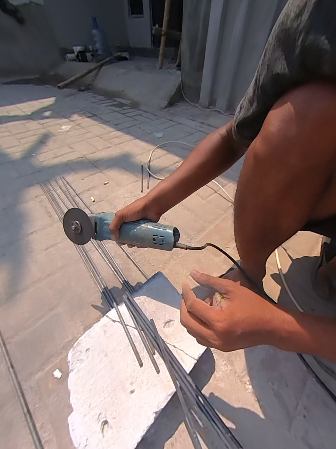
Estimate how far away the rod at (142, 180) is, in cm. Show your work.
Edge pixels: (142, 164), (141, 192)
Real size: about 14.3 cm
Apparent size = sqrt((142 - 141)^2 + (192 - 164)^2) = 28 px
Focal length: about 170 px
Distance = focal length * real size / apparent size = 170 * 14.3 / 28 = 86.8 cm
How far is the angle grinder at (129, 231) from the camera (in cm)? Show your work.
Edge pixels: (63, 224), (178, 239)
Real size: about 26.5 cm
Apparent size = sqrt((178 - 63)^2 + (239 - 224)^2) = 116 px
Distance = focal length * real size / apparent size = 170 * 26.5 / 116 = 38.8 cm
